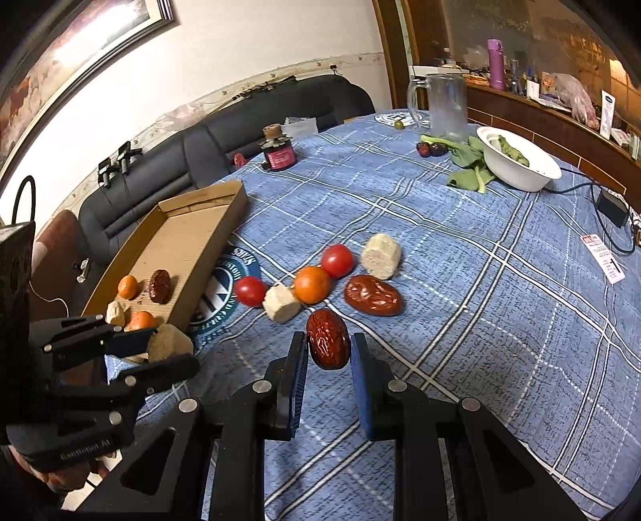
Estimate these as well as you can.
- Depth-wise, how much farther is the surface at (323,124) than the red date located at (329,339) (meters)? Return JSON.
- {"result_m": 1.024}
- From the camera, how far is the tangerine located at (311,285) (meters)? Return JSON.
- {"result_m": 0.205}
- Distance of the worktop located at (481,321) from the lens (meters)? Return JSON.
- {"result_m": 0.173}
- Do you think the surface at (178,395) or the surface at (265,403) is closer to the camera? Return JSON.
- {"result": "surface at (265,403)"}
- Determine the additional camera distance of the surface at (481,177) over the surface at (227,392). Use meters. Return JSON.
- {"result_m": 0.118}
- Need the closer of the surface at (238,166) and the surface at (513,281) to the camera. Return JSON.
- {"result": "surface at (513,281)"}
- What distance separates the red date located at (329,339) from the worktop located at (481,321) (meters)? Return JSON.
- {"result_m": 0.139}
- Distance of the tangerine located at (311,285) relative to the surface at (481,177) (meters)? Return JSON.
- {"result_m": 0.301}
